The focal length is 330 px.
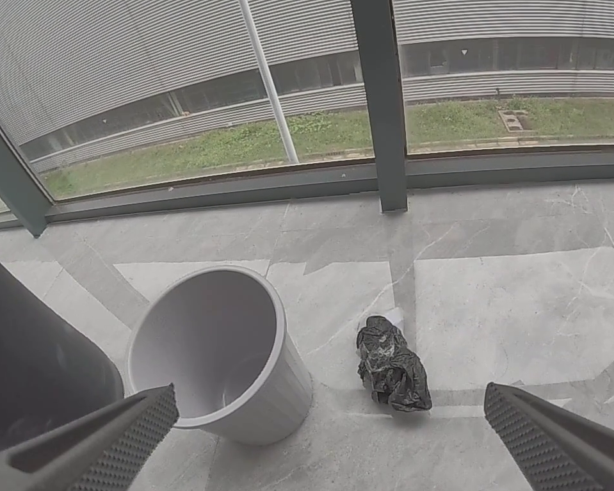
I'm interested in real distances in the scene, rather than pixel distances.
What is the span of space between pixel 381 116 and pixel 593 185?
1.921 ft

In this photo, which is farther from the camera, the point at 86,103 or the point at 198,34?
the point at 86,103

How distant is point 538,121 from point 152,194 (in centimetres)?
117.2

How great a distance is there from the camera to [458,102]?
0.696 metres

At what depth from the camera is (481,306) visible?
567 mm

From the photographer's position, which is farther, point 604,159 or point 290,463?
point 604,159

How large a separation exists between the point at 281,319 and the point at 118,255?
0.806 m

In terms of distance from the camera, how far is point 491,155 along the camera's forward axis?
29.86 inches

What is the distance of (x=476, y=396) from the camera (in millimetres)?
470

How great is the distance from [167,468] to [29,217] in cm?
124.2

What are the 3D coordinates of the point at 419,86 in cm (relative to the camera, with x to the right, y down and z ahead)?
(25.5, -36.4, 68.5)

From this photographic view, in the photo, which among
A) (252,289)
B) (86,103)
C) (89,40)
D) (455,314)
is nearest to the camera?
(252,289)

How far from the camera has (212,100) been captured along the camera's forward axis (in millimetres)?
817

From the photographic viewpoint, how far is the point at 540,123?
2.236 ft

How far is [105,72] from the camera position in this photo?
0.781 metres

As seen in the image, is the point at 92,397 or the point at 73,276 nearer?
the point at 92,397

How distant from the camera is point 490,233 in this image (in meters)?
0.665

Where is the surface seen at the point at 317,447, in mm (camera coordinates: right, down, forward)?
(15, 326, 492)

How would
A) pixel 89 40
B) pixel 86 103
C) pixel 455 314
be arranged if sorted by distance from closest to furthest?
pixel 455 314, pixel 89 40, pixel 86 103

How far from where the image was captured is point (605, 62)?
0.521m

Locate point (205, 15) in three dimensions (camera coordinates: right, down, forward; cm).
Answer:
(-23.9, -52.1, 64.2)

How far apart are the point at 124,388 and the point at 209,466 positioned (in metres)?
0.283

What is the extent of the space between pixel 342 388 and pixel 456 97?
67.3 centimetres
